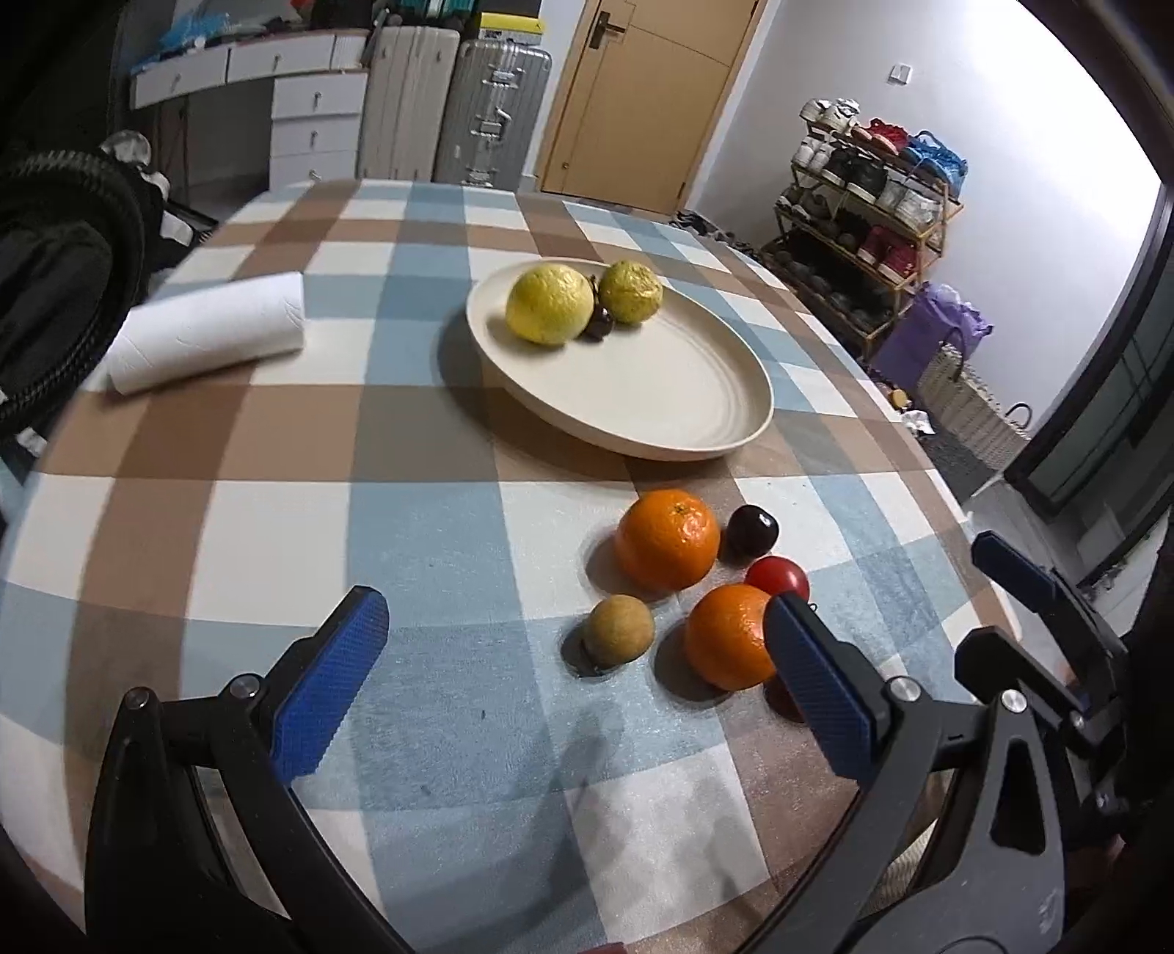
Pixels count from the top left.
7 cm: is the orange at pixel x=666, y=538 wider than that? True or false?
false
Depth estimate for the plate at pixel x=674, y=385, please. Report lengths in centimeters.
roughly 28.6 cm
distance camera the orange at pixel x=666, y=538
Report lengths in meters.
roughly 0.162 m
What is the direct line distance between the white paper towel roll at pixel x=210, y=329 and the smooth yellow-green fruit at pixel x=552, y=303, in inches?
roughly 7.5 in
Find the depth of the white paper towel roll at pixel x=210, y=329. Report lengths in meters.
roughly 0.169 m
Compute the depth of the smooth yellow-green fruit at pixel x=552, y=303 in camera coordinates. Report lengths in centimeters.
roughly 24.2 cm
